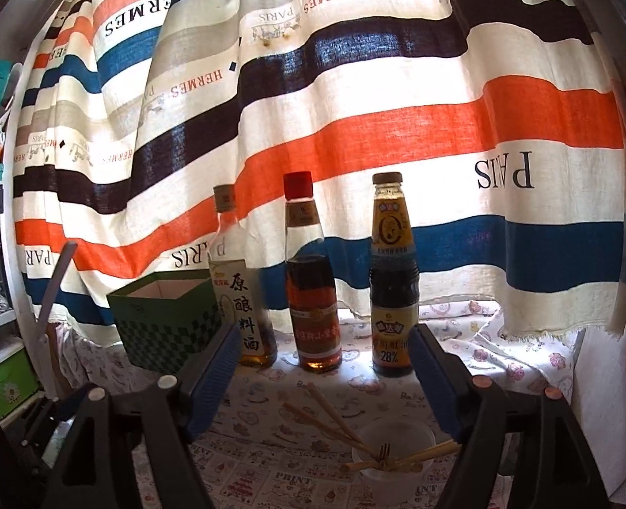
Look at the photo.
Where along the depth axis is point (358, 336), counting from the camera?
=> 40.6 centimeters.
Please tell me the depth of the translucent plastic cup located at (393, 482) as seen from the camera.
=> 20.3 centimeters.
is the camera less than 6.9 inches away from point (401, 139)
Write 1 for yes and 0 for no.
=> 0
